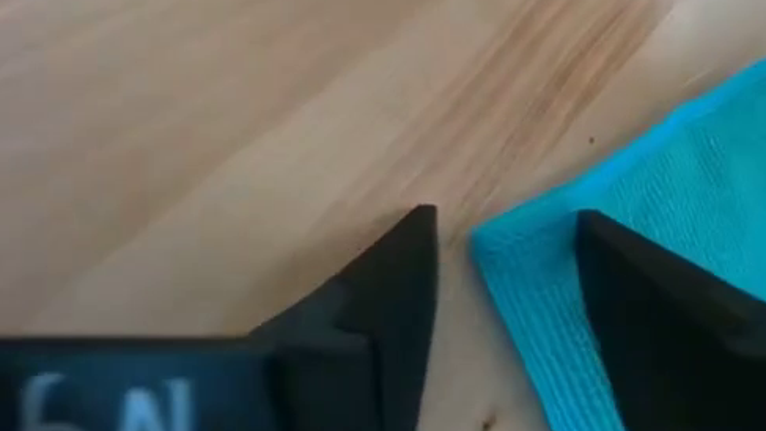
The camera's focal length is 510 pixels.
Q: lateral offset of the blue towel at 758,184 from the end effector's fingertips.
right 7.2 centimetres
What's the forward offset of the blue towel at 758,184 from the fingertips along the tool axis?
roughly 2.9 centimetres
